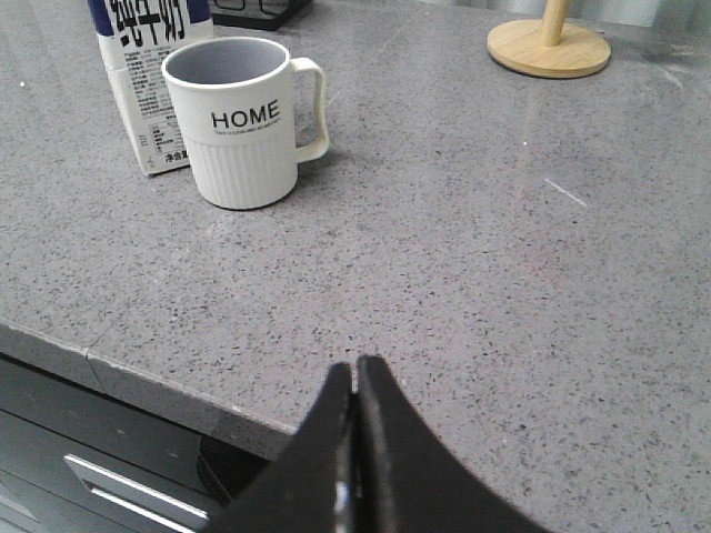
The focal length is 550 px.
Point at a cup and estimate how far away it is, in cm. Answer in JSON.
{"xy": [230, 88], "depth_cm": 33.0}
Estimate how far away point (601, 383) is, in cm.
28.3
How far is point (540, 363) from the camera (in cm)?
29.3
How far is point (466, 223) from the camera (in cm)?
38.1
